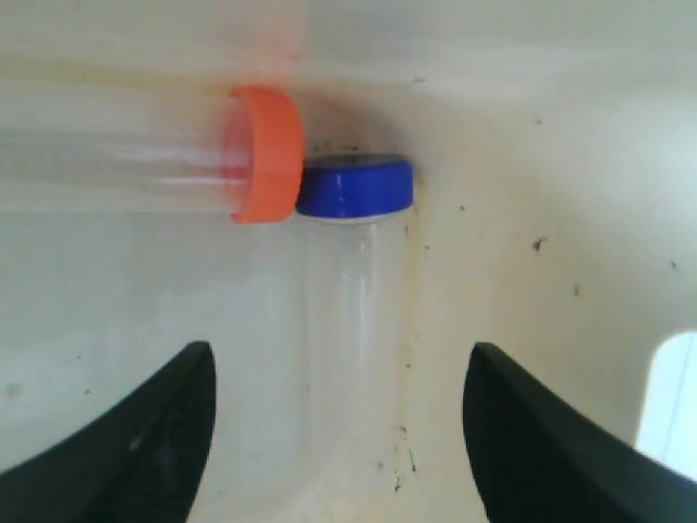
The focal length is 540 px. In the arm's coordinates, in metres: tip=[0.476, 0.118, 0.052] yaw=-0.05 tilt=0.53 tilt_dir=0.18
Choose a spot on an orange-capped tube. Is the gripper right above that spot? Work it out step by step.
Orange-capped tube: at (263, 151)
Where the gripper would land: (257, 304)
Gap right in the picture ~ -0.006 m
Gap up in the picture ~ 0.049 m
Picture right, in the arm's axes = (cos(yaw), sin(yaw)) = (cos(-0.05), sin(-0.05)) = (0.999, -0.050)
Picture up, in the arm's axes = (-sin(yaw), cos(yaw)) = (0.050, 0.999)
Move = gap right * picture right + gap up * picture up = -0.006 * (0.999, -0.050) + 0.049 * (0.050, 0.999) = (-0.004, 0.049) m
Goal = tip + move = (0.476, 0.118) + (-0.004, 0.049) = (0.472, 0.167) m
Length of the move = sqrt((-0.004)**2 + 0.049**2) = 0.049 m
Lined up (within 0.02 m)? 0.049 >= 0.02, so no
